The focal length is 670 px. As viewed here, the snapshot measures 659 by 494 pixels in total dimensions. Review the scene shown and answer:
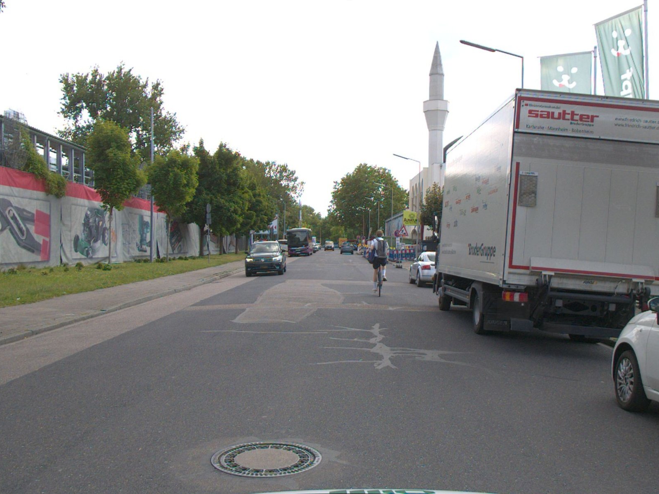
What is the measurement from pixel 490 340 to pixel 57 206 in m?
26.1

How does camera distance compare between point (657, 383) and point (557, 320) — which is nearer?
point (657, 383)

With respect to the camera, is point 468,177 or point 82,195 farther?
point 82,195

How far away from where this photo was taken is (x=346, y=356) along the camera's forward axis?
350 inches

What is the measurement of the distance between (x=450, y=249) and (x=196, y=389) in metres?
8.59

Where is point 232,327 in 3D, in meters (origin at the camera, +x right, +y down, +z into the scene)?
(-1.72, 1.36, 11.90)

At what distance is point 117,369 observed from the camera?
8.10 m

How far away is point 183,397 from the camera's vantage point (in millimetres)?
6558

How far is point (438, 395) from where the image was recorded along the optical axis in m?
6.74

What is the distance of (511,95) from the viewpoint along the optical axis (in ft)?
31.9

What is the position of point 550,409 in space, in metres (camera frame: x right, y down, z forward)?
(2.12, 1.49, 6.34)

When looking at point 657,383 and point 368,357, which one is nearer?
point 657,383

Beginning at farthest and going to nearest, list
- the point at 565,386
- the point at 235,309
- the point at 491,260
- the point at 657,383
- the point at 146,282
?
1. the point at 146,282
2. the point at 235,309
3. the point at 491,260
4. the point at 565,386
5. the point at 657,383

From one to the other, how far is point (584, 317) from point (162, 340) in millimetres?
6706

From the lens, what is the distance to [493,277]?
405 inches

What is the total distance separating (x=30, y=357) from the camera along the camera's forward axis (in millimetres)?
9514

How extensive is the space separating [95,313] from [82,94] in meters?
70.6

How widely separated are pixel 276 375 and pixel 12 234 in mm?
23183

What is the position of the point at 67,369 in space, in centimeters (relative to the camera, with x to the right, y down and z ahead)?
(-324, 144, 832)

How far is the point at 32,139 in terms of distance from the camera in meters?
30.7

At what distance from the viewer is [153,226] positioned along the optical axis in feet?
147

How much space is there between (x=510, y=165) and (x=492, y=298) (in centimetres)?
262

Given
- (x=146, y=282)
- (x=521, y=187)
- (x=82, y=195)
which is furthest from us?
(x=82, y=195)
